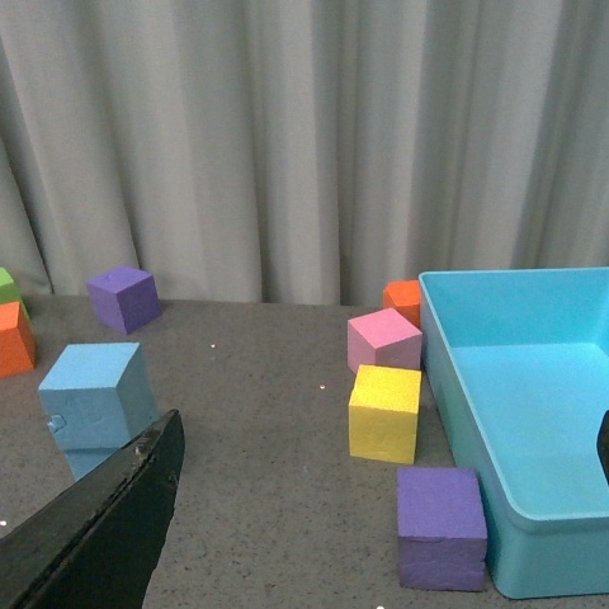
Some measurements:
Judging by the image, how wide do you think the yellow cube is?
5.8 centimeters

